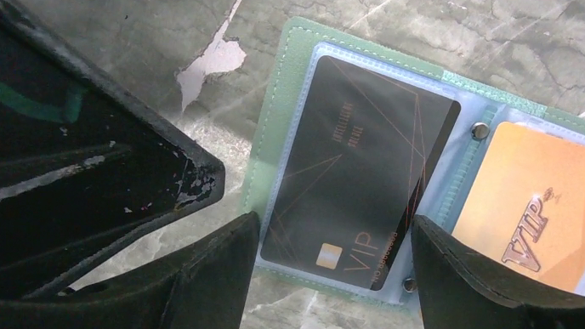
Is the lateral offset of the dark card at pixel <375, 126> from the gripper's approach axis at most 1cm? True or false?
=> False
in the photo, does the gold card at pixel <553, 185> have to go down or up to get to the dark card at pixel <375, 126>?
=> Up
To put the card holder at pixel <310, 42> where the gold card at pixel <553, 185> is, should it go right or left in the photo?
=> Right
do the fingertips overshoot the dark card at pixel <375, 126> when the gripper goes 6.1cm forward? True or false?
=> True
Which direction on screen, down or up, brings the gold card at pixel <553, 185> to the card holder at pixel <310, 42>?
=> Up
